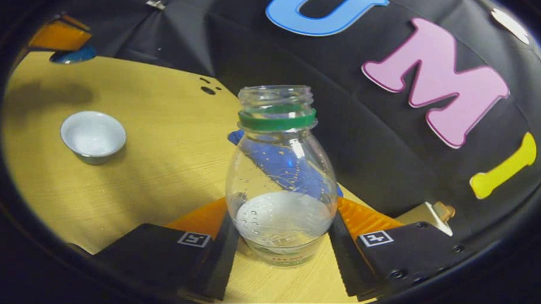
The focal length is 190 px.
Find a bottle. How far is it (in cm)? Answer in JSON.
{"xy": [282, 196], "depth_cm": 9.0}
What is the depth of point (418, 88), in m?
0.38
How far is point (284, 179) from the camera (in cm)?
9.0
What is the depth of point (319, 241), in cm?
10.5
